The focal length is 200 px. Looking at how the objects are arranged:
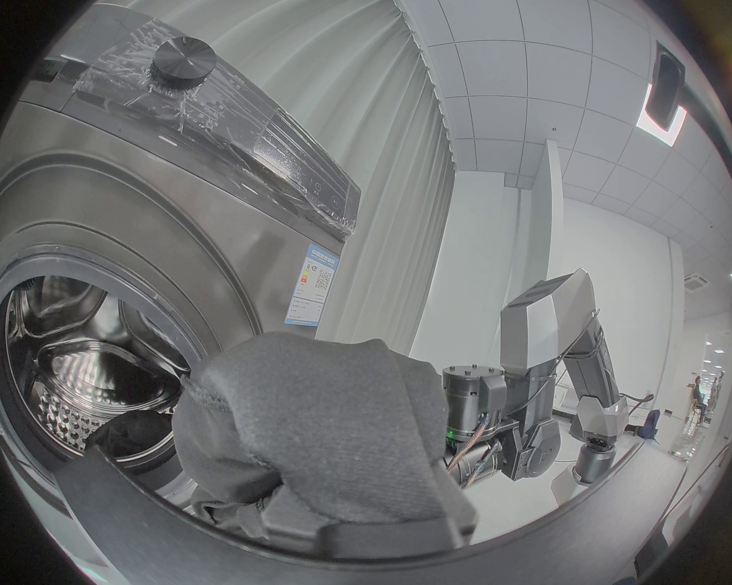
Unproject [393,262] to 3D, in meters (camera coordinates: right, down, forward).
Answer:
(0.195, -0.208, 1.392)

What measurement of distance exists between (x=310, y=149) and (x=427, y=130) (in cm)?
187.6

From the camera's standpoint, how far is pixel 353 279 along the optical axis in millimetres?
1056

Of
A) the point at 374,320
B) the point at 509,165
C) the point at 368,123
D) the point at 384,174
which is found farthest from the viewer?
the point at 509,165

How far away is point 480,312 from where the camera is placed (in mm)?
2206

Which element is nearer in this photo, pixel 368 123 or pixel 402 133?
pixel 368 123

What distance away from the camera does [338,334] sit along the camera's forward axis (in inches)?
42.11

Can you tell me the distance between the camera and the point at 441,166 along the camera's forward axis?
1913 millimetres

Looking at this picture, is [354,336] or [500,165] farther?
[500,165]

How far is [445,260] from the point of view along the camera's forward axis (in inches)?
96.23

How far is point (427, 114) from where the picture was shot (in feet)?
4.479

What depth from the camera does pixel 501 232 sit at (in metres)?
2.239

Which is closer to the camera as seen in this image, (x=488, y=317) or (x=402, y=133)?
(x=402, y=133)

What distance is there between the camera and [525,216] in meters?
2.180

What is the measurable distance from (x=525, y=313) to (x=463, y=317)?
7.725ft

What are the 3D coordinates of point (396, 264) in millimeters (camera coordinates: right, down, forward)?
(225, -199, 1448)

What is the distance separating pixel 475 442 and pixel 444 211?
263.7 cm

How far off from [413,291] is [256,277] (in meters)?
1.808

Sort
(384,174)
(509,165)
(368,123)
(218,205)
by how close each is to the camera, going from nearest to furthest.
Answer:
1. (218,205)
2. (368,123)
3. (384,174)
4. (509,165)

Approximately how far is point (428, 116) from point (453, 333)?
7.739 ft

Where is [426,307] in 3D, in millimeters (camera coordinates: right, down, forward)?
(767, 205, 2445)

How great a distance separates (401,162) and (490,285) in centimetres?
184.2

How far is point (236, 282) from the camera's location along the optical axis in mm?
181
